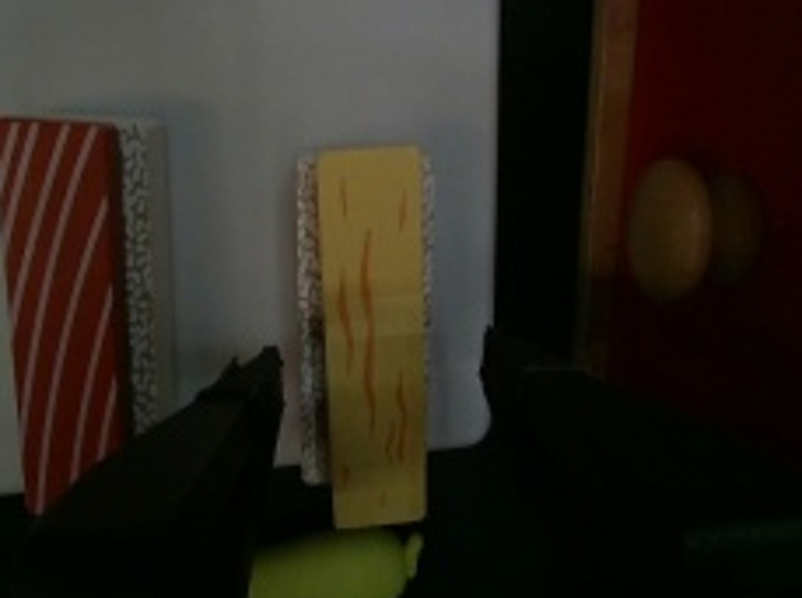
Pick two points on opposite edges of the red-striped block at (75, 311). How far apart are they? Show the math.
Actual size ~ 2.6 cm
Edge pixels: (12, 317), (124, 308)
Size in the image = sqrt((124 - 12)**2 + (317 - 308)**2) = 112 px
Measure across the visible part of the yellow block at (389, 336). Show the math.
Actual size ~ 2.6 cm
Edge pixels: (329, 338), (427, 336)
Size in the image = sqrt((427 - 329)**2 + (338 - 336)**2) = 98 px
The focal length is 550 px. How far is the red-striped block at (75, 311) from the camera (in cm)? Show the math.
Distance = focal length * actual size / size in the image = 550 * 2.6 / 112 = 12.8 cm
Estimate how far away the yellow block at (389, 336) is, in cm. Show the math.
Distance = focal length * actual size / size in the image = 550 * 2.6 / 98 = 14.6 cm
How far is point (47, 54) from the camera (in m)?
0.153
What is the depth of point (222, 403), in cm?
11.0
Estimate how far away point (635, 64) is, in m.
0.159
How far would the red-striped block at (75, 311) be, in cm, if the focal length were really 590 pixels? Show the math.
Distance = focal length * actual size / size in the image = 590 * 2.6 / 112 = 13.7 cm
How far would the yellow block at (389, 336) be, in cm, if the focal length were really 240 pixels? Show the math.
Distance = focal length * actual size / size in the image = 240 * 2.6 / 98 = 6.4 cm
